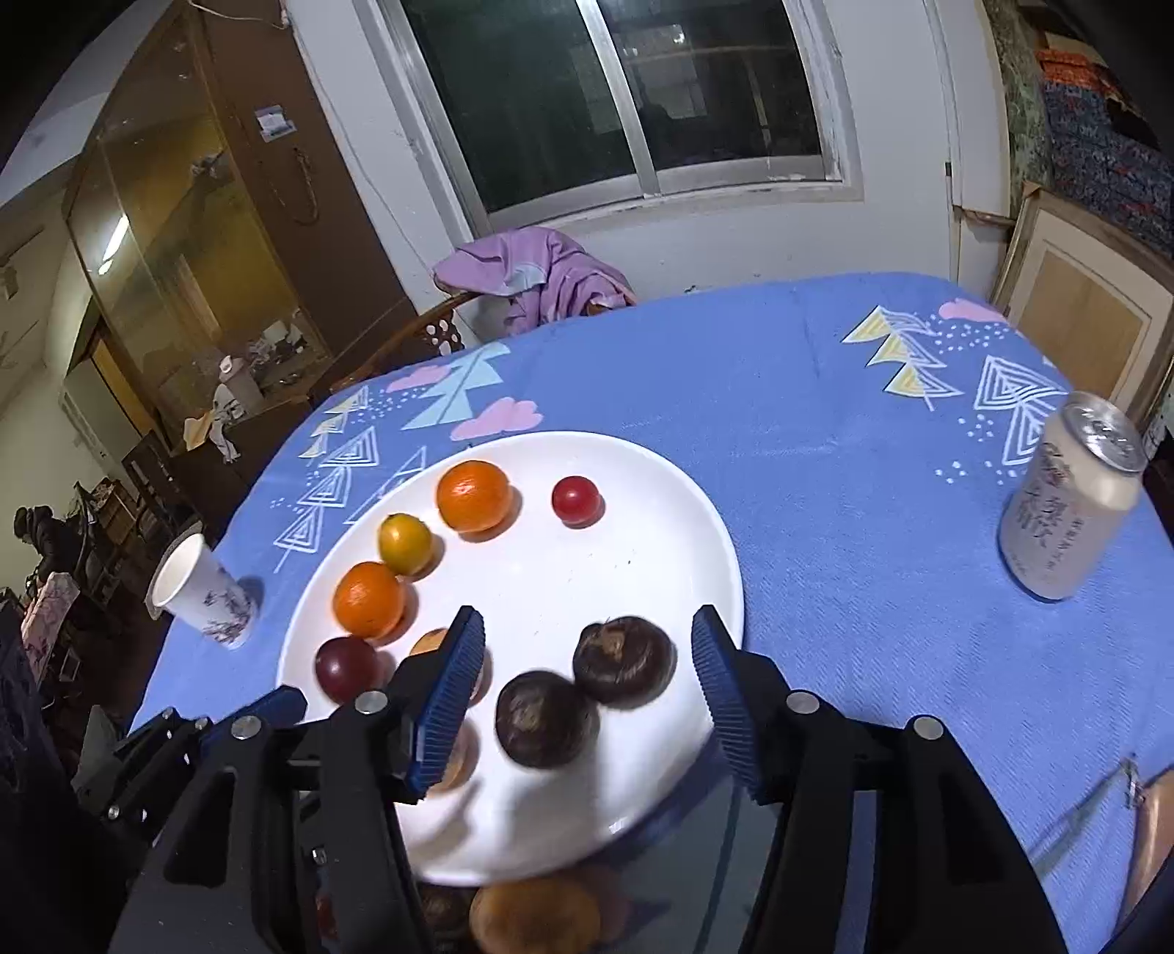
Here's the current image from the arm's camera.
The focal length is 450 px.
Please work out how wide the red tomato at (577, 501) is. About 27 mm
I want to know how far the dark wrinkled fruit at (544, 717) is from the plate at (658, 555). About 101 mm
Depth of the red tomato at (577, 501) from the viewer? About 250 mm
